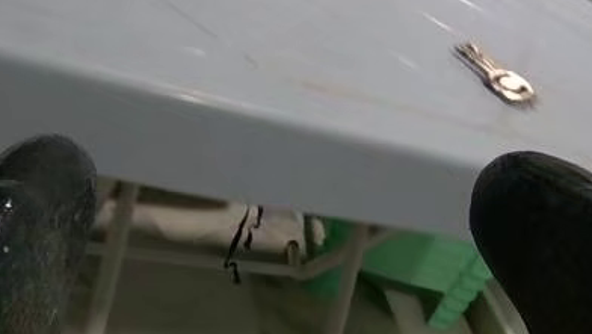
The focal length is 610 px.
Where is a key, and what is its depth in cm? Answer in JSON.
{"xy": [505, 82], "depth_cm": 36.2}
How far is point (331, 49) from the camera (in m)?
0.316
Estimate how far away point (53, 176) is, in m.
0.085
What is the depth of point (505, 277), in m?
0.093
